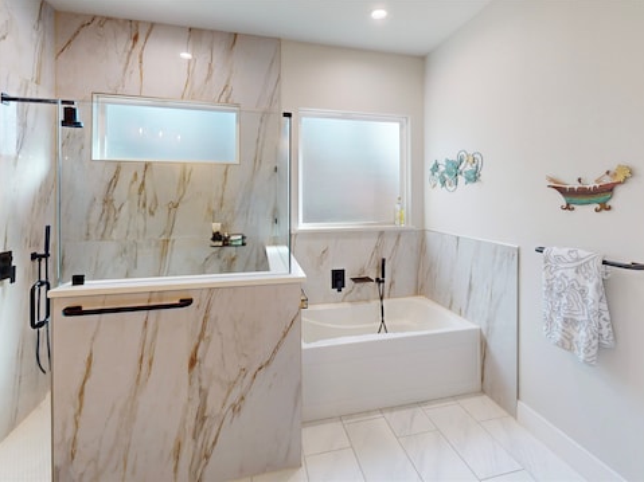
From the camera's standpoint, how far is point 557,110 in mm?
1991

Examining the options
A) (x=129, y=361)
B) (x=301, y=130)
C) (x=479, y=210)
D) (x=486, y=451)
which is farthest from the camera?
(x=301, y=130)

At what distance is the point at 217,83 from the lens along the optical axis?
116 inches

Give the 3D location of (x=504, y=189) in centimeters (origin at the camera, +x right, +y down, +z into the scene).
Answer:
(121, -34, 239)

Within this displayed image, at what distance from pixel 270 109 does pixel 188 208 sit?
3.72ft

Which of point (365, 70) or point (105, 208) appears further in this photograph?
point (365, 70)

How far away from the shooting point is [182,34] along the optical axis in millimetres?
2861

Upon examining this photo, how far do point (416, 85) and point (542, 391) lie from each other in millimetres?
2695

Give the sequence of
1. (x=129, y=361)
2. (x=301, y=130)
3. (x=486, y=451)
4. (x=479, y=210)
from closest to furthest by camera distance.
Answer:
(x=129, y=361) → (x=486, y=451) → (x=479, y=210) → (x=301, y=130)

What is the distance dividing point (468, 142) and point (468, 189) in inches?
14.1

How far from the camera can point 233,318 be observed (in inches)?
69.4

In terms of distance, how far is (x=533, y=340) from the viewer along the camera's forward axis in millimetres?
2210

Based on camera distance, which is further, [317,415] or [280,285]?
[317,415]

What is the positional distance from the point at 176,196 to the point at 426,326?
2.32m

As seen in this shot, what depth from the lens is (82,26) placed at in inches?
106

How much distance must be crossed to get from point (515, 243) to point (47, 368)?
3.27m

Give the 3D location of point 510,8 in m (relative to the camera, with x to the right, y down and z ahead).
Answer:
(1.20, -1.49, 2.31)

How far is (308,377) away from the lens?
2326mm

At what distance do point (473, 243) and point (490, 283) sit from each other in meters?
0.34

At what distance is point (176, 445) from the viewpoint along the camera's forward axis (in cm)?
173

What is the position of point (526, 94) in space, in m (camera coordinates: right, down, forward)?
(1.24, -0.89, 2.19)

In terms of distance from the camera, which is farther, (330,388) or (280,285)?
(330,388)

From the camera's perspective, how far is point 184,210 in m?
2.57
